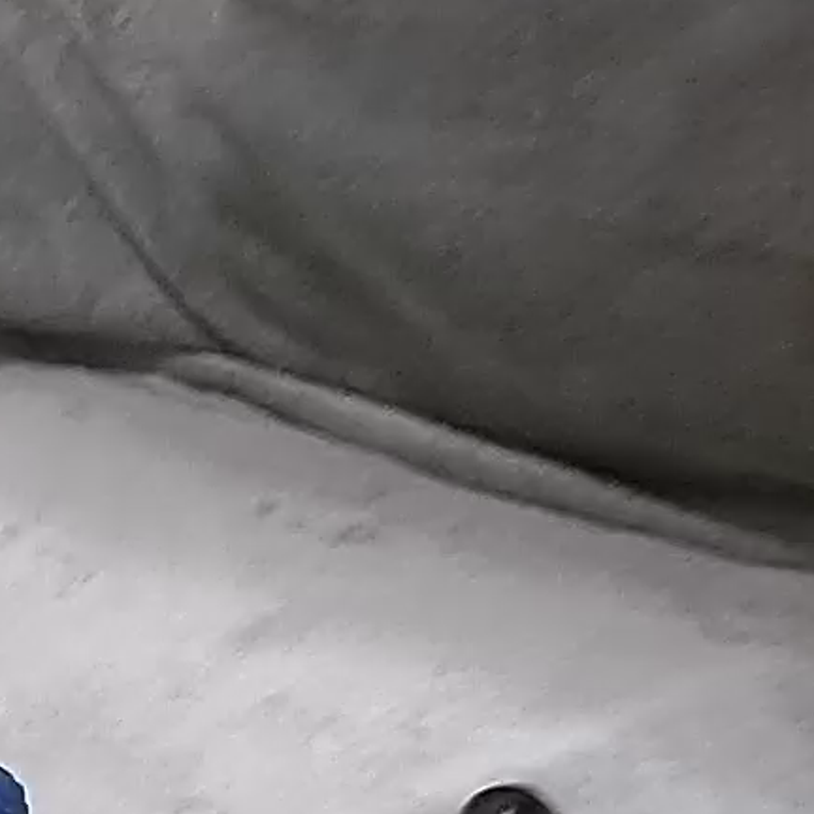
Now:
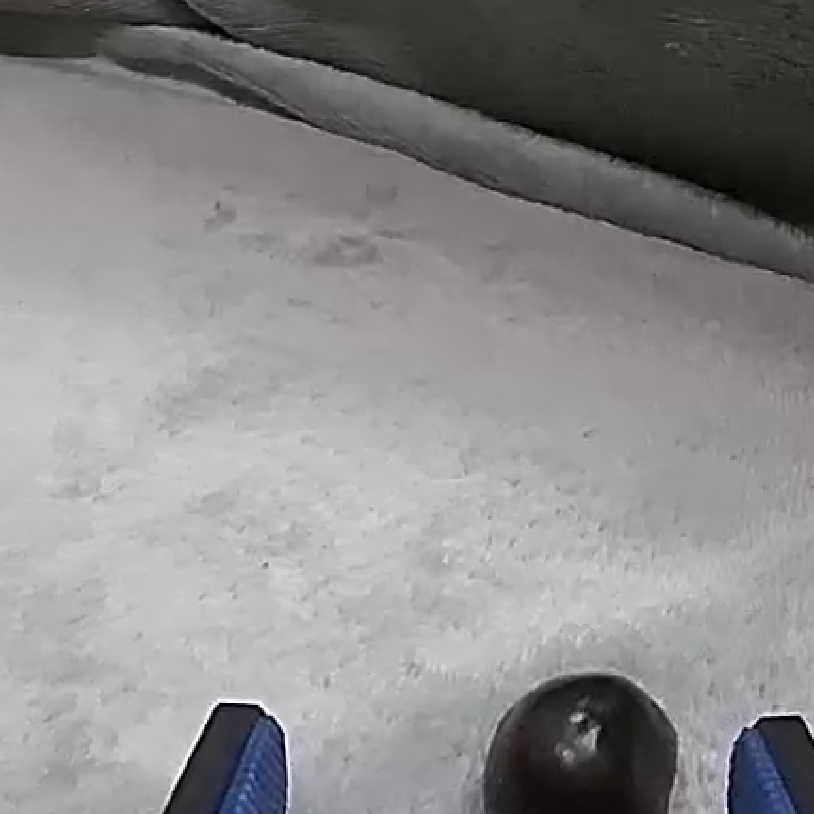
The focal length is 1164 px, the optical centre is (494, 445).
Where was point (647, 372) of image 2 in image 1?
[555, 609]
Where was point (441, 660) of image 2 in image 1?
[423, 789]
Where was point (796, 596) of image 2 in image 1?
[645, 742]
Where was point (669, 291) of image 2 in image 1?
[572, 553]
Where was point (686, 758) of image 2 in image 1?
out of view
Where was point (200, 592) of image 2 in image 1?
[268, 756]
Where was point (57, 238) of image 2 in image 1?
[146, 521]
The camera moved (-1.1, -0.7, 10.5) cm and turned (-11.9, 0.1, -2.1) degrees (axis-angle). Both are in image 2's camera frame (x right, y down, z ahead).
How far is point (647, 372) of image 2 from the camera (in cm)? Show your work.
In image 1: (555, 609)
Lens distortion: small
With the camera's turn undone = (555, 609) rotated by (11.9, -0.1, 2.1) degrees = (551, 368)
Shift in x = 551 - 647 = -96 px
Pixels from centre = 551 - 494 = 57 px
Depth = (focal length × move right - pixels from centre × move ahead) / shift = (1164 × (-1.1) - 57 × 10.5) / (-96) = (-1280.4 - 598.5) / (-96) = -1878.9 / (-96) = 19.6 cm
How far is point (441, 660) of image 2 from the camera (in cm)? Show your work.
In image 1: (423, 789)
Lens distortion: too large to triangulate
Estimated depth ≈ 16.3 cm
